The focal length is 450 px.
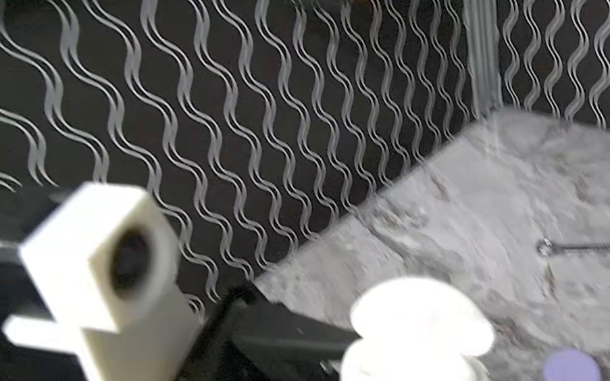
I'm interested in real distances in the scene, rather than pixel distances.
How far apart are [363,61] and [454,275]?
0.337 metres

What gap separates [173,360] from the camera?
182mm

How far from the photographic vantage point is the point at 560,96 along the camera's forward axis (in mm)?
723

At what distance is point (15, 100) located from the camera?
49.6 cm

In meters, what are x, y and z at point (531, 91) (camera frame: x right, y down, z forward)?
(0.406, -0.166, 0.769)

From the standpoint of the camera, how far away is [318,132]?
0.686 m

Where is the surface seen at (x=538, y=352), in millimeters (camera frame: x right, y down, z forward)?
(227, 148, 399)

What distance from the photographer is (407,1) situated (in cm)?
70.4

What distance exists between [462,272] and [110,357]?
440 millimetres

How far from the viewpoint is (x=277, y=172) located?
66.9 cm

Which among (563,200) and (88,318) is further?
(563,200)

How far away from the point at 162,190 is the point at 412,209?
0.329 meters

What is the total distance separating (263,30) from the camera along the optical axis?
0.600 m

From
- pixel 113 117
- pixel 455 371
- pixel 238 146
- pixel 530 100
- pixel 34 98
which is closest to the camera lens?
pixel 455 371

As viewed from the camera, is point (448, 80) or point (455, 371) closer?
point (455, 371)

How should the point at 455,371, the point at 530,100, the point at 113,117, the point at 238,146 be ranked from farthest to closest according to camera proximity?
the point at 530,100 > the point at 238,146 > the point at 113,117 > the point at 455,371

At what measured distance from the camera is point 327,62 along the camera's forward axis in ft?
2.163

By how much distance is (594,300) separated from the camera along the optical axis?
0.419m

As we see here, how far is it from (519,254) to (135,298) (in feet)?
1.552

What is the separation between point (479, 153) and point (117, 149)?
19.89 inches

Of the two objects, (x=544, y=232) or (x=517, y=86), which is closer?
(x=544, y=232)

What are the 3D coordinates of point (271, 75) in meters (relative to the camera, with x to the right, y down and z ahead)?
(-0.038, -0.136, 0.622)

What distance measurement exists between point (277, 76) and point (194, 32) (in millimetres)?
114
